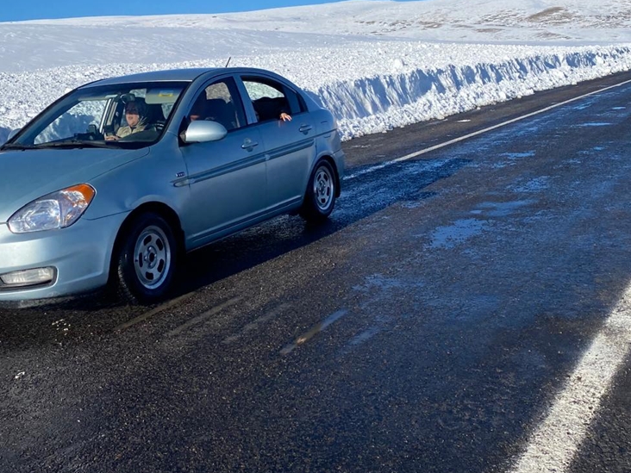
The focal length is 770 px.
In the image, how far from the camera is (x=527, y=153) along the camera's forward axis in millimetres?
11002

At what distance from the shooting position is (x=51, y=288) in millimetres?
4657

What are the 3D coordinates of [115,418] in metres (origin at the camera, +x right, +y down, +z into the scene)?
(-0.94, 0.86, 3.67)

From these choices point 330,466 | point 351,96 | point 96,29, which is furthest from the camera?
point 96,29

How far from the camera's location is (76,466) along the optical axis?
3.28 m

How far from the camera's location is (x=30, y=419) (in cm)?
371

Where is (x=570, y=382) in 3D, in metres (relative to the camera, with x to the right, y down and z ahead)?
(1.25, 0.72, 3.79)

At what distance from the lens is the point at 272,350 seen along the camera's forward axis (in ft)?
14.3

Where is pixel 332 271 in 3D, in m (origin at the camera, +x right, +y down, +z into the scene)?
(0.13, 0.26, 5.80)

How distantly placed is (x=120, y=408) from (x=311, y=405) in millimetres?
932

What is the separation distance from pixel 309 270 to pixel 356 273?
0.37m

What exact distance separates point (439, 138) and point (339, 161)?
20.0ft

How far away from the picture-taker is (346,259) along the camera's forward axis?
611 cm

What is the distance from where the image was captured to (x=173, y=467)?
10.6 feet

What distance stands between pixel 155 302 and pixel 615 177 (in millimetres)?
5949

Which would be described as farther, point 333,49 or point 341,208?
point 333,49

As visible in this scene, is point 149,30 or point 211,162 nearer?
point 211,162

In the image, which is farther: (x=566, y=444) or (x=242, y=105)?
(x=242, y=105)

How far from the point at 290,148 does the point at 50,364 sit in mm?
3250

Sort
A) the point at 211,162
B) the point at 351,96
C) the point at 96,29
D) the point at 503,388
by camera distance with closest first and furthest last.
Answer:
the point at 503,388
the point at 211,162
the point at 351,96
the point at 96,29

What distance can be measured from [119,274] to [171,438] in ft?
5.82

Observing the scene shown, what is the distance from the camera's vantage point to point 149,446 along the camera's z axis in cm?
339

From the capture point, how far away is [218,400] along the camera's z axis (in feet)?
12.4
